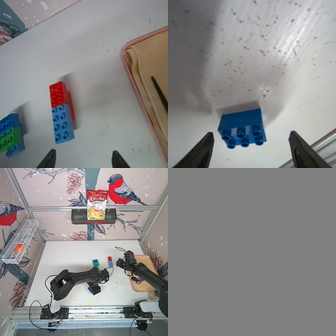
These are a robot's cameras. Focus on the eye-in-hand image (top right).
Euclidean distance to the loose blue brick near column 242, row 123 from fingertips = 13 millimetres
